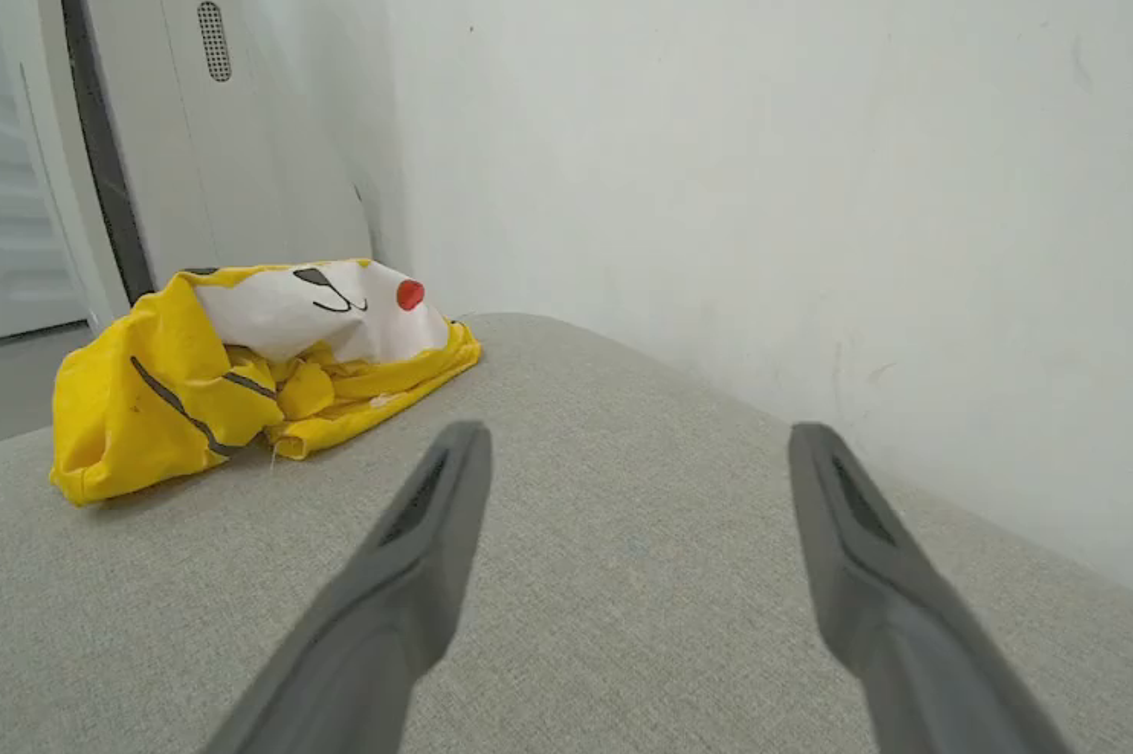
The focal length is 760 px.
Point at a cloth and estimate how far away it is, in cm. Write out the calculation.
Position in the image: (286, 353)
Edges: (234, 269), (271, 443)
Apparent size = √((271 − 234)² + (443 − 269)²) = 178 px
Real size ≈ 9.3 cm
Depth = focal length × real size / apparent size = 760 × 9.3 / 178 = 39.7 cm
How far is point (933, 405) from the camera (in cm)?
55.3
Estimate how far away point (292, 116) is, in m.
0.966
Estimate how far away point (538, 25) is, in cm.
76.6
